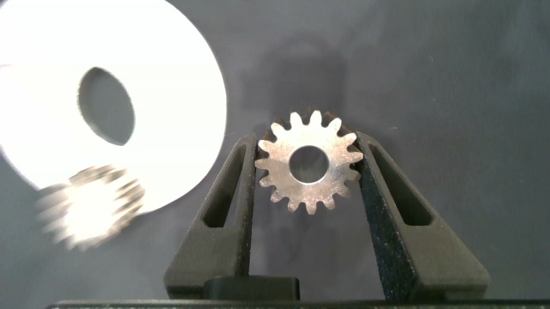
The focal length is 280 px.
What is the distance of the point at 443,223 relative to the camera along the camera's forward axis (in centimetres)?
7.5

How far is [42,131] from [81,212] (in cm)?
5.8

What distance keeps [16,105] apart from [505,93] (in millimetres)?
290

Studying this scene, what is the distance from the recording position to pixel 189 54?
0.156m

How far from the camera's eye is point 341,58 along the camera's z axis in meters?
0.158

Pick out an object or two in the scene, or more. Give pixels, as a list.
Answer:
- held gear (308, 165)

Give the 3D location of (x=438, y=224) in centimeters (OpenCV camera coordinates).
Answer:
(4.3, 1.9, 7.5)

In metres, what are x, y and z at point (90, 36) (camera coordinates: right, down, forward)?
(-0.107, -0.067, 0.157)

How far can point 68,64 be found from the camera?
0.163 meters

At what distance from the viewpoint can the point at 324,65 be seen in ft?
0.522

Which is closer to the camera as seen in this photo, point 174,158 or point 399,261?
point 399,261

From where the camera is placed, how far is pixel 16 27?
0.158 meters

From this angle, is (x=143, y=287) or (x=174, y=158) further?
(x=143, y=287)

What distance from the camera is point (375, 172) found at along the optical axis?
0.093m

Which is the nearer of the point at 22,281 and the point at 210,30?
the point at 210,30

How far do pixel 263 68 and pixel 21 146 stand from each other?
0.539 feet

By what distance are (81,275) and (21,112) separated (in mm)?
126

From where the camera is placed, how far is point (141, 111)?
6.75 inches
